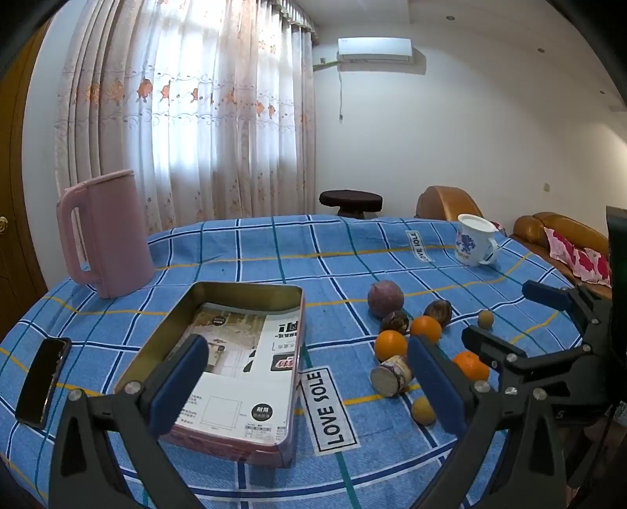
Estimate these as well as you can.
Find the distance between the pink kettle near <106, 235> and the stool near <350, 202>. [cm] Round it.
201 cm.
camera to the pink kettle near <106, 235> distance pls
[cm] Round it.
29 cm.
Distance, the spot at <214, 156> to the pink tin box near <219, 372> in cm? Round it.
140 cm.
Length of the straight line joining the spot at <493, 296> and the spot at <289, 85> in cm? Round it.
226 cm.
